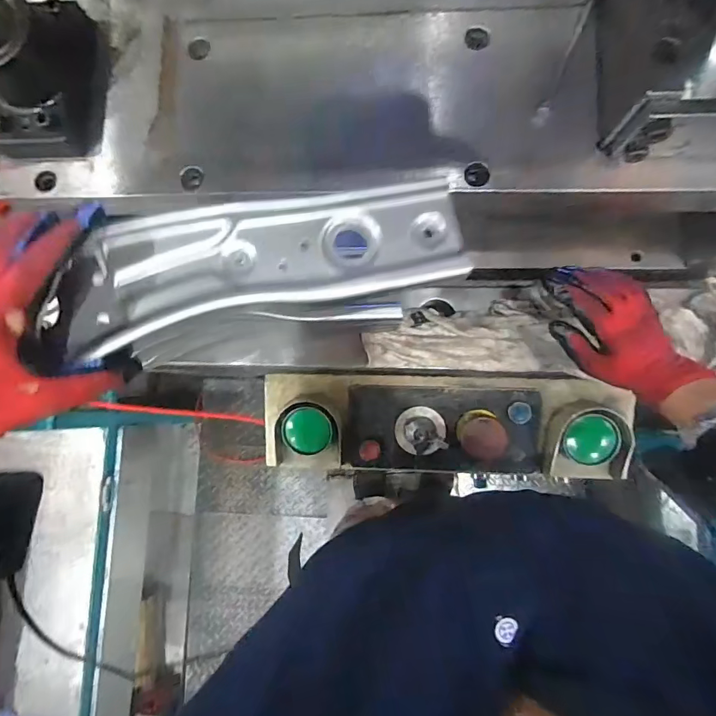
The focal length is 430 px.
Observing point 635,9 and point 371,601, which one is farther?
point 635,9

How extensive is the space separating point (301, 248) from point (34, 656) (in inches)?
45.79

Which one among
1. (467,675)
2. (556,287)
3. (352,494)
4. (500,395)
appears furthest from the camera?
(352,494)

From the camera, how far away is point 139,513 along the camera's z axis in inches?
41.56

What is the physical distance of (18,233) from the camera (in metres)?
0.28

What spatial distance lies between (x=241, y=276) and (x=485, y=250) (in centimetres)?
38.3

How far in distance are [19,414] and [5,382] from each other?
2.2 centimetres

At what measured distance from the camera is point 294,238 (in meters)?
0.32

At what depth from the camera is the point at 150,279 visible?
0.31 metres

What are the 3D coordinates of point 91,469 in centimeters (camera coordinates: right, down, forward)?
(-61.6, 25.8, 95.5)

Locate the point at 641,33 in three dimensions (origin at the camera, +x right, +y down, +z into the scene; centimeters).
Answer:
(20.1, -23.1, 32.4)

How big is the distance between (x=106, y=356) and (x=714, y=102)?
45.3cm

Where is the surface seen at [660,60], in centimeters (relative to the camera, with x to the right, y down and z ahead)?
(21.0, -20.7, 31.6)

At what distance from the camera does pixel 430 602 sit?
21.3cm

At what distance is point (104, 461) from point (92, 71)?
827mm

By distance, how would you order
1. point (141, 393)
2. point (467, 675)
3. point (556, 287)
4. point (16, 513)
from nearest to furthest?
point (467, 675), point (16, 513), point (556, 287), point (141, 393)

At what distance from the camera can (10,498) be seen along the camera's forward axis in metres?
0.30

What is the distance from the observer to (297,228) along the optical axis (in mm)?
323

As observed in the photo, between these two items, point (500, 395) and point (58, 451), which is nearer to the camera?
point (500, 395)

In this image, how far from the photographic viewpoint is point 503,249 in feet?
1.90

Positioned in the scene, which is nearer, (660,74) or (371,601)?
(371,601)

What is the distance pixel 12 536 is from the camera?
0.30 m

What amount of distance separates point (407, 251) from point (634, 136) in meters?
0.19
